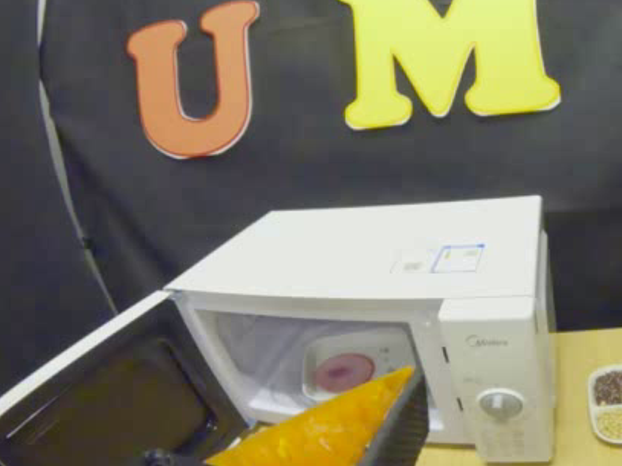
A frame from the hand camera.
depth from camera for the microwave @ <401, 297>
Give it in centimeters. 43.6 cm
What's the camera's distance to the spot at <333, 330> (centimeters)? 75.8 cm
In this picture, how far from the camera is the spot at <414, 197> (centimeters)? 80.2 cm
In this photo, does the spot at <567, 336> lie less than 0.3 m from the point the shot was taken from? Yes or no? no
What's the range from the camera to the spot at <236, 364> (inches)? 25.1 in
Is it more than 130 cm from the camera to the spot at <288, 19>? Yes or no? no
